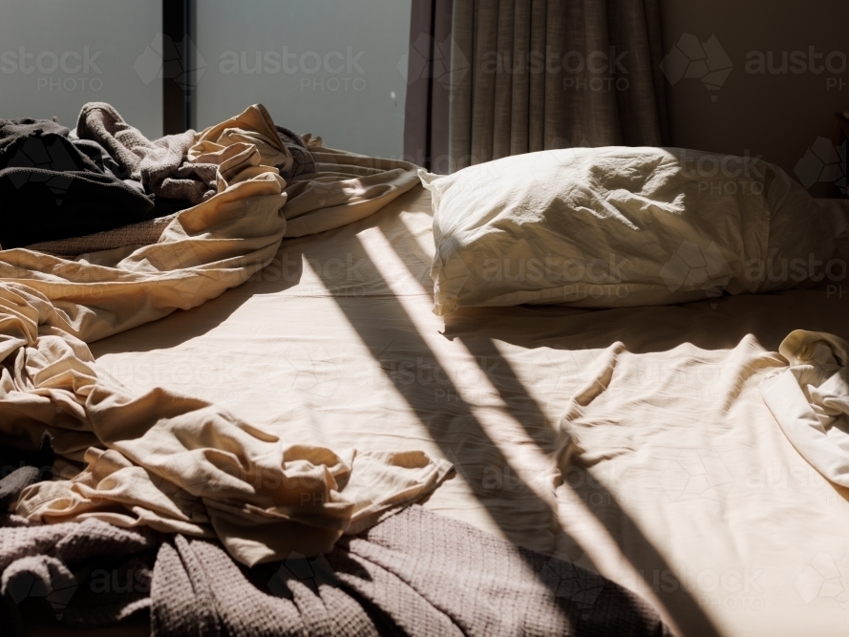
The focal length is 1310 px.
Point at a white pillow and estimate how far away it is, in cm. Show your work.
Location: (622, 229)
Edges: (435, 232), (831, 226)
Apparent size = sqrt((831 - 435)^2 + (232 - 226)^2) = 396 px
True size ≈ 62.0 cm
Distance = focal length * true size / apparent size = 1310 * 62.0 / 396 = 205.1 cm
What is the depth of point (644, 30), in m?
2.940
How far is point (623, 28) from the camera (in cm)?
297.2
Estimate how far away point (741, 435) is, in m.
1.736
